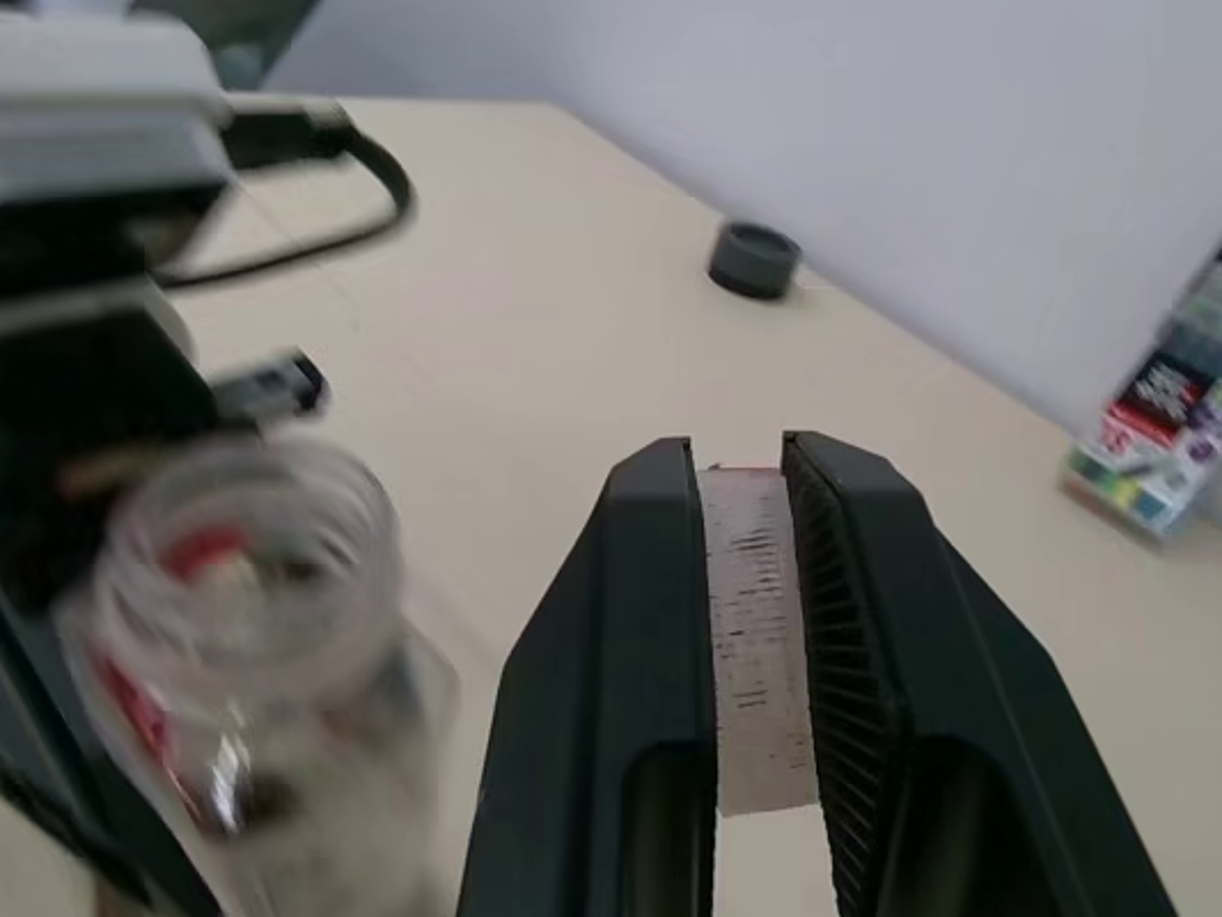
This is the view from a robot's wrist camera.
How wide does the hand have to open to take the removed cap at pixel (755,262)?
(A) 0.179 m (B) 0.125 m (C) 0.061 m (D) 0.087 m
C
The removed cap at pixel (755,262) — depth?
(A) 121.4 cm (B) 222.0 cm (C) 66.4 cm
C
